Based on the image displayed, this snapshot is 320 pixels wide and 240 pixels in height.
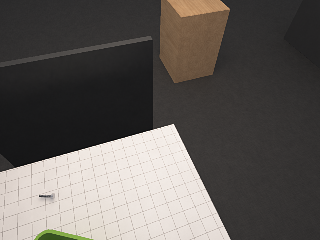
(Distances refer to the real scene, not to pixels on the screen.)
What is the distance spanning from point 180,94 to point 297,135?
2.905ft

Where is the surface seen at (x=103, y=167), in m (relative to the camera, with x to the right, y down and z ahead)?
(-0.134, 0.112, 0.529)

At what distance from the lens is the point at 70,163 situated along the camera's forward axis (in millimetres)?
533

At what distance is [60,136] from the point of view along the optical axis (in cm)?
81.0

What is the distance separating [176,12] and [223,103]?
74.1 cm

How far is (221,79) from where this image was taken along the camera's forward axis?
1904 mm

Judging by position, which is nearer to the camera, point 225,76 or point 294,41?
point 225,76

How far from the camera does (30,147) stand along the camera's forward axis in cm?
80.1

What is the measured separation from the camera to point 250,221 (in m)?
1.209

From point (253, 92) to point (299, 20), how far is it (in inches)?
36.61

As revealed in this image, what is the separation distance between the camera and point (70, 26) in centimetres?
236.4

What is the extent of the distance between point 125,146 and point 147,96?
29.0 centimetres

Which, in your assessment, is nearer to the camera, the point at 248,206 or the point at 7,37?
the point at 248,206

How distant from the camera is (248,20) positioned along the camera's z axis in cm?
252.4

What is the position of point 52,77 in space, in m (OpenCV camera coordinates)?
(-0.297, -0.116, 0.617)

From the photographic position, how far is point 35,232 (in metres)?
0.440

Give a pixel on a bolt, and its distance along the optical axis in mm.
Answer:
[51,196], 472 mm

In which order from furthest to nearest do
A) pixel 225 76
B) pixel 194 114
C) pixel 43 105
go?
pixel 225 76 → pixel 194 114 → pixel 43 105
